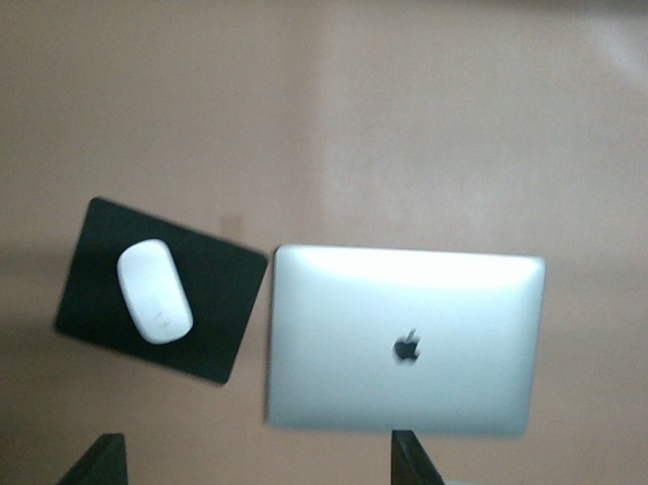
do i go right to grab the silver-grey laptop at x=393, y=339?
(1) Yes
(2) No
1
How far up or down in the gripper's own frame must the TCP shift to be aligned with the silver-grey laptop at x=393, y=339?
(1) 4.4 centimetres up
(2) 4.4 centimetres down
2
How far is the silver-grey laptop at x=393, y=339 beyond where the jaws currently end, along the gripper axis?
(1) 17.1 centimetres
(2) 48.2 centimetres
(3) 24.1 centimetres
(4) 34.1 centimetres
4
